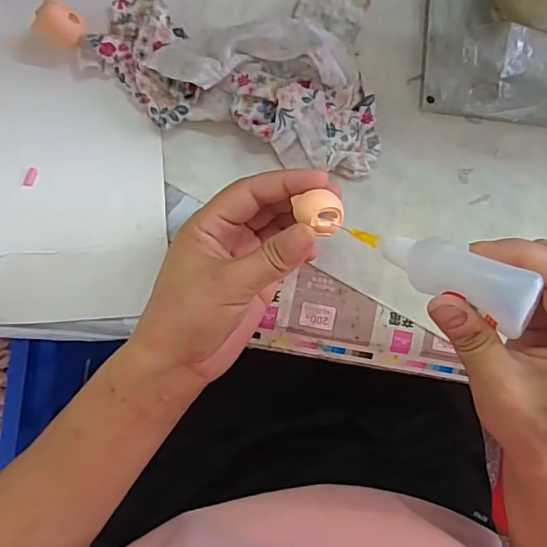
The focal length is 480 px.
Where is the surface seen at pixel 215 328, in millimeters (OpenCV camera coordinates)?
(-29, 29, 267)

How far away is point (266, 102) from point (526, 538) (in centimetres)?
32.5

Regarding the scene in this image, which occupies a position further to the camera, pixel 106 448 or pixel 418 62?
pixel 418 62

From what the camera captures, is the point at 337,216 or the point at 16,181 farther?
the point at 16,181

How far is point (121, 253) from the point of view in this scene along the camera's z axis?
0.325 meters

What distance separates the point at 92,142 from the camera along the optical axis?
0.339 metres

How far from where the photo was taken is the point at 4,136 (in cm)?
33.9

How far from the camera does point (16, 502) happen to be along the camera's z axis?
0.294m

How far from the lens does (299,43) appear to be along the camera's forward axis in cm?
30.7

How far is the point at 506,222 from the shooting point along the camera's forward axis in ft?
1.089

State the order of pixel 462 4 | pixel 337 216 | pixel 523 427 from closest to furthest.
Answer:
pixel 523 427 < pixel 337 216 < pixel 462 4

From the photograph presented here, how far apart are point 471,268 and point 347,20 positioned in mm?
216

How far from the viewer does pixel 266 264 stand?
27.0 cm

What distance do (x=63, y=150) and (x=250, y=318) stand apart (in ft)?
0.538

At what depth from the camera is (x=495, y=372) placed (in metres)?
0.213

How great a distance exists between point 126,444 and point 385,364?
0.172m

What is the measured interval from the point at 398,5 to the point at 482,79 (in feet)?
0.269

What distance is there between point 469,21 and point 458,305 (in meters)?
0.226

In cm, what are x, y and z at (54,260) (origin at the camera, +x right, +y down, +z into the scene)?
(-13.2, -0.9, 32.5)

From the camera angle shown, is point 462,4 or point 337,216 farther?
point 462,4

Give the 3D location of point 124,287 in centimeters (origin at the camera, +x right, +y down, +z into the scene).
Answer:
(-9.0, 0.9, 32.3)

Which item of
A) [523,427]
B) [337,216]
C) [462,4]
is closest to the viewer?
[523,427]

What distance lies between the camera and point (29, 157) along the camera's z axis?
1.103ft
